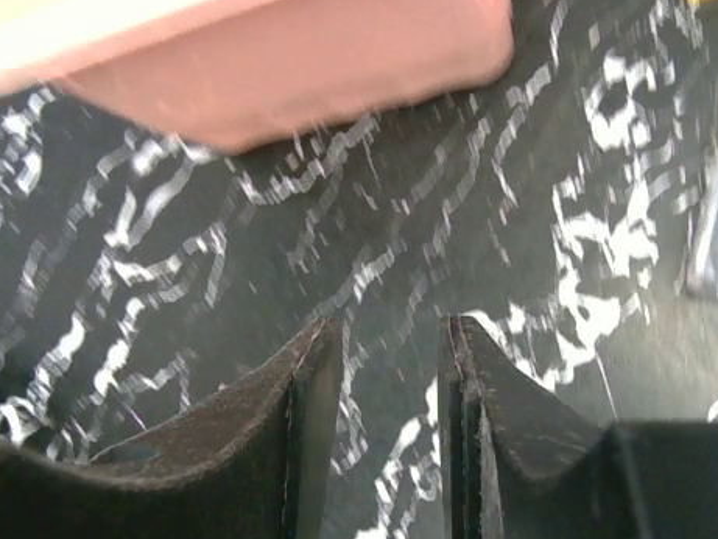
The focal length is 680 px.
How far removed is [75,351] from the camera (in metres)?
0.39

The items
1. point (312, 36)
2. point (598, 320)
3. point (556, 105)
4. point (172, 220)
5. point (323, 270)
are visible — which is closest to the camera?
point (312, 36)

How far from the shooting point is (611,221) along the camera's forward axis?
0.921 feet

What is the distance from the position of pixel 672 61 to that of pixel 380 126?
0.14m

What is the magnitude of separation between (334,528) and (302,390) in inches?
8.47

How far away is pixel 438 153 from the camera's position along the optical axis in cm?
32.1

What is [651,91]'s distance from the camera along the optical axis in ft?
0.93

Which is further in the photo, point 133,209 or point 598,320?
point 133,209

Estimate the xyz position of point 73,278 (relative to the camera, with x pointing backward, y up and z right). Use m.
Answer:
(-0.398, -0.005, -0.160)

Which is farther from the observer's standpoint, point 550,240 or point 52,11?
point 550,240

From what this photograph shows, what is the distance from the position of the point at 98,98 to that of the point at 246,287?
0.12 m

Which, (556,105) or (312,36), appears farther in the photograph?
(556,105)

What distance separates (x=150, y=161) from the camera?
1.291ft

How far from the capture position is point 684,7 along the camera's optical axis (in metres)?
0.29

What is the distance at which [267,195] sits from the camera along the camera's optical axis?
35.6 centimetres

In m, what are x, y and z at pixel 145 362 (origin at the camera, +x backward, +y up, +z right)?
(-0.366, -0.048, -0.110)

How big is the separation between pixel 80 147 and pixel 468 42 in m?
0.26

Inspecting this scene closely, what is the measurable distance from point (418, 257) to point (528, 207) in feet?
0.18

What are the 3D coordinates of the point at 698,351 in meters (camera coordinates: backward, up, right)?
(-0.257, -0.033, 0.135)

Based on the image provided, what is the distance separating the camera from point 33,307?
40.6 centimetres

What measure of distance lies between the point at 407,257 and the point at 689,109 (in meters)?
0.14

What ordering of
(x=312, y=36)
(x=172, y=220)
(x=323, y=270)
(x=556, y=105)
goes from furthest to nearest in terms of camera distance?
(x=172, y=220), (x=323, y=270), (x=556, y=105), (x=312, y=36)

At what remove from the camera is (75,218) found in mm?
408
